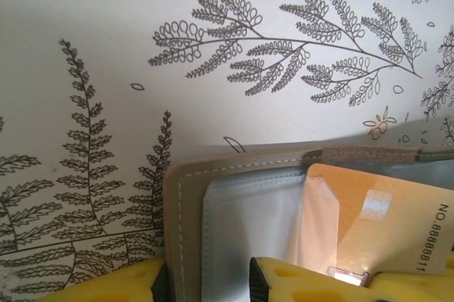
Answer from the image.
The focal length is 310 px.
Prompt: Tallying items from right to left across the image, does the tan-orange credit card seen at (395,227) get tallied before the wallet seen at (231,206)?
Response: Yes.

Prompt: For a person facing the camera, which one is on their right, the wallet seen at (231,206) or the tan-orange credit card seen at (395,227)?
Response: The wallet.

